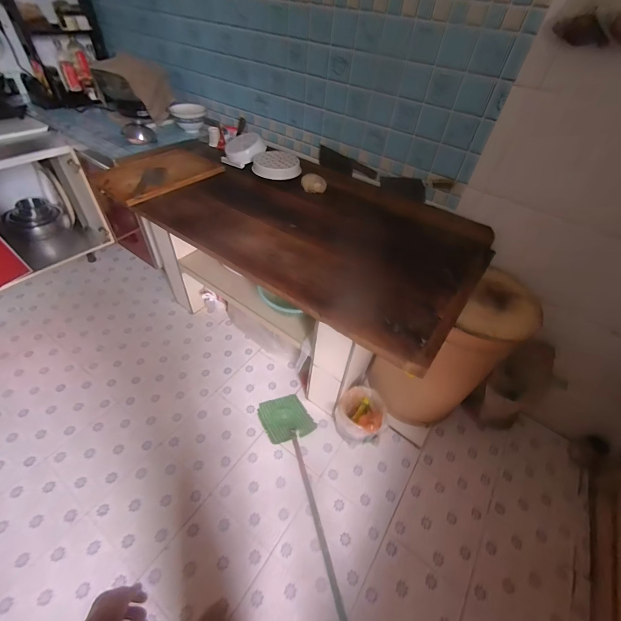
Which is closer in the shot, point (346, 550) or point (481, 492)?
point (346, 550)

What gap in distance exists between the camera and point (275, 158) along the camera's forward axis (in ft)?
4.248

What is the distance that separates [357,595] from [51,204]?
8.265 feet

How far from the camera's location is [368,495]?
45.25 inches

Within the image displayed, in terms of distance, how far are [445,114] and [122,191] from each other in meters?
1.179

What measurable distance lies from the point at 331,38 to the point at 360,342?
108.9cm

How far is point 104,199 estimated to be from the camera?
1.801 metres

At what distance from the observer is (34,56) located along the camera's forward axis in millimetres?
1688

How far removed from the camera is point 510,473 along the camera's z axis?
124.0 cm

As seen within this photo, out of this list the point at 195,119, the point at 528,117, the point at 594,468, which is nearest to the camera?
the point at 528,117

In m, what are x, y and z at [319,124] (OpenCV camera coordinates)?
(0.038, -0.783, 1.279)

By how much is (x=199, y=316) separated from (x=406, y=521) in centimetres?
132.1

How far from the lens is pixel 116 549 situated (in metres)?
0.988

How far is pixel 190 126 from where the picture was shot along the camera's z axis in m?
1.575

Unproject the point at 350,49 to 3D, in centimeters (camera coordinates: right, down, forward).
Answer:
(14.0, -91.2, 106.4)

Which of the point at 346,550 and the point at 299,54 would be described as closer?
the point at 346,550

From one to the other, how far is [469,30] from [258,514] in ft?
5.433

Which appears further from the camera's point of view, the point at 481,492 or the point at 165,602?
the point at 481,492

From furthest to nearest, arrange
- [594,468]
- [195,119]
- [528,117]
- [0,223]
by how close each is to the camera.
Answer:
1. [0,223]
2. [195,119]
3. [594,468]
4. [528,117]

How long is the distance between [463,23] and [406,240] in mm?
609

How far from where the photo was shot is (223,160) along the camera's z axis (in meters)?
1.412

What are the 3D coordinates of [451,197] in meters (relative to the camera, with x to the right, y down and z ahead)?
(0.516, -0.415, 1.115)

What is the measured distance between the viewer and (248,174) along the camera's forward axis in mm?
1322
